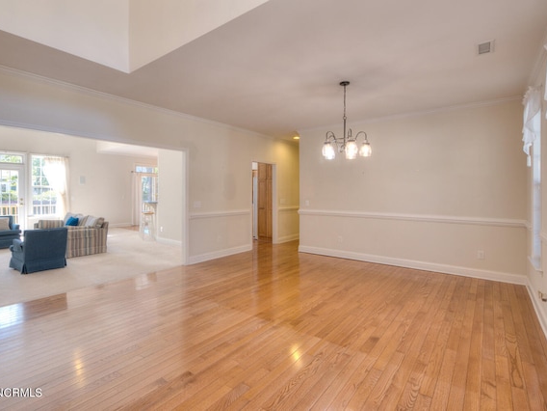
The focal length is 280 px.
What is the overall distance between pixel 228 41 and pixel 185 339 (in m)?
2.87

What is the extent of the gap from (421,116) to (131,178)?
10077 millimetres

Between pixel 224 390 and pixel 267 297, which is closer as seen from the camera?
pixel 224 390

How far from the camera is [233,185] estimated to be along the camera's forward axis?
641 centimetres

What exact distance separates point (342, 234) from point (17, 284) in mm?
5686

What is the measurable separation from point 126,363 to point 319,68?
11.6ft

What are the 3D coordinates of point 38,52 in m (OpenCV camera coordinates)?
(-2.50, -1.62, 2.90)

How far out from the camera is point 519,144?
14.3 ft

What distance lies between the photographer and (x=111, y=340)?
102 inches

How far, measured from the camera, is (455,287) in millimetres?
4242

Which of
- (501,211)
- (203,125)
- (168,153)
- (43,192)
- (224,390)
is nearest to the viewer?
(224,390)

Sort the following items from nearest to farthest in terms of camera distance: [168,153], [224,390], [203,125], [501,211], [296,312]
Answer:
1. [224,390]
2. [296,312]
3. [501,211]
4. [203,125]
5. [168,153]

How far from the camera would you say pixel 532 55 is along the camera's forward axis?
3.09 m

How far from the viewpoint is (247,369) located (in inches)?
86.5

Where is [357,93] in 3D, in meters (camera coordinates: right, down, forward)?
(1.23, -1.65, 4.17)

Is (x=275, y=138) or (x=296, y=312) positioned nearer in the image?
(x=296, y=312)

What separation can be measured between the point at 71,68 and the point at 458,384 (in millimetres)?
4905

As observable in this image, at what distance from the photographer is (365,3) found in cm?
218

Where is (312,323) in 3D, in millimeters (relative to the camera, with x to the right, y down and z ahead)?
(410, 1253, 3001)

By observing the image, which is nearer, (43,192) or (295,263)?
(295,263)

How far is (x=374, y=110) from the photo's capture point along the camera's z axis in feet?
16.5

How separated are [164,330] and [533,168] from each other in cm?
478

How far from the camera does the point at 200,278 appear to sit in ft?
14.9
